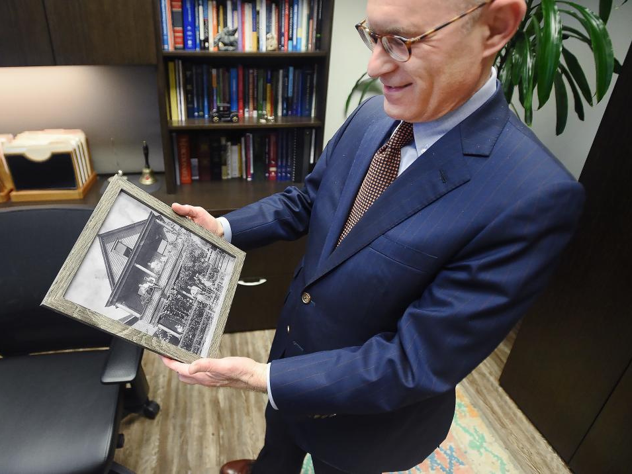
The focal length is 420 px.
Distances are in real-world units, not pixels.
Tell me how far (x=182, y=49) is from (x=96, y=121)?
612 millimetres

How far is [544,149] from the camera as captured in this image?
0.75m

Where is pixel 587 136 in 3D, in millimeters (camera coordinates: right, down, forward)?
(1325, -493, 2065)

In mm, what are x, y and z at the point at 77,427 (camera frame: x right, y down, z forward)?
(-633, 506, 1120)

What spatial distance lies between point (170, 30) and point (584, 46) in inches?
75.0

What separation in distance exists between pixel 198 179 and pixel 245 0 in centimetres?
82

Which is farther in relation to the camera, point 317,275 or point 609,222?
point 609,222

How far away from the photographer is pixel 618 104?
135cm

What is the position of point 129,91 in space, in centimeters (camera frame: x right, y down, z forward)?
(-87, -68, 198)

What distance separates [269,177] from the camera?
7.05 ft

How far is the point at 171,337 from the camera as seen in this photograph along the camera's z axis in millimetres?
858

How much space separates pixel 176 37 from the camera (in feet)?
5.61

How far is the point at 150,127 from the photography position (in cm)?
208

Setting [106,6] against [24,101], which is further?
[24,101]

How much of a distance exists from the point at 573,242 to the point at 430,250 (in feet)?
3.64

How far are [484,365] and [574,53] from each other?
1608 millimetres

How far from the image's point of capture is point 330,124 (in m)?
2.27

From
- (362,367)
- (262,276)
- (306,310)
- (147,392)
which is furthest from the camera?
(262,276)

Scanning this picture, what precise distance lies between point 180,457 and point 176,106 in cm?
144

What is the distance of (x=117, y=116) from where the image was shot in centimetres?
202

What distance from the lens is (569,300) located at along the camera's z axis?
5.28 feet

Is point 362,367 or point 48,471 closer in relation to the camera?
point 362,367

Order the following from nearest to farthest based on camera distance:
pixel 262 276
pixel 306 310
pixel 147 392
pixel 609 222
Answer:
pixel 306 310 < pixel 609 222 < pixel 147 392 < pixel 262 276
